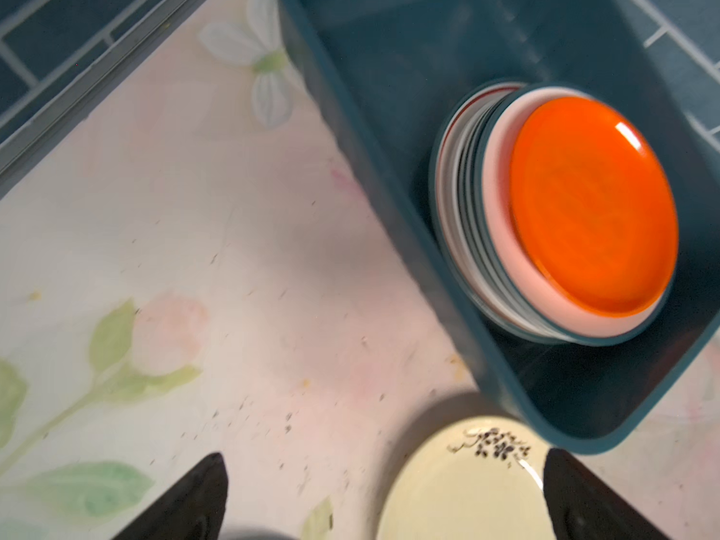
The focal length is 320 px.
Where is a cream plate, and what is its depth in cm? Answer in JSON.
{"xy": [465, 492], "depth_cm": 22.1}
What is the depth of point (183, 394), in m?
0.189
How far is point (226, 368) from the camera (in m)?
0.198
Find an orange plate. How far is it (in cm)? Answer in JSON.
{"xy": [590, 197], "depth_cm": 24.1}
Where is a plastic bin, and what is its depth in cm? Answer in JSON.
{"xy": [401, 32], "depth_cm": 27.7}
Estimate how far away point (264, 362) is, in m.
0.204
